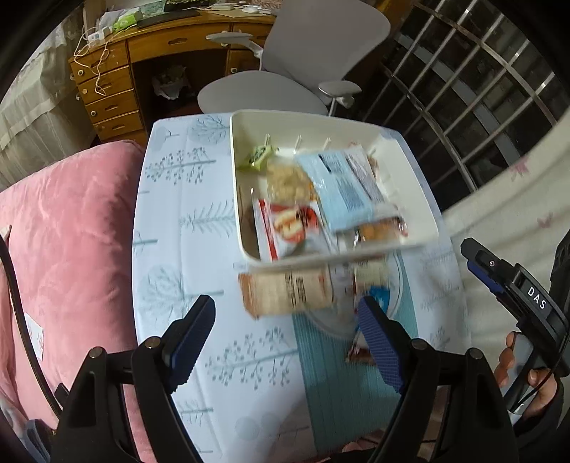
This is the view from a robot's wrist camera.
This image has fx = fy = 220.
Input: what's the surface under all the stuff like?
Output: it's a table covered with a light blue and white patterned cloth.
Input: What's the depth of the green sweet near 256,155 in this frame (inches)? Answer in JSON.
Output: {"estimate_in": 13.5}
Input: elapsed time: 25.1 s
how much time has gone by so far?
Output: 25.1 seconds
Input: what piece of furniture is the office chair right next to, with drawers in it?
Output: desk
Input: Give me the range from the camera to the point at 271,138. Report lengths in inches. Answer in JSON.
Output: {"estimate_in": 14.2}
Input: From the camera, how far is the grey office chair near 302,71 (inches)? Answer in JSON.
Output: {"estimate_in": 27.9}
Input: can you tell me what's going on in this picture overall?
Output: it's a view looking down at a table with a patterned cloth, where several packets and other small items sit in and around a big open container. there's an office chair and a wooden desk with drawers behind it. dark gripper fingers poke in from the bottom, and a hand is holding another black device on the right.
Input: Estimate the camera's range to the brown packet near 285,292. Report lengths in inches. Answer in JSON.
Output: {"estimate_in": 11.4}
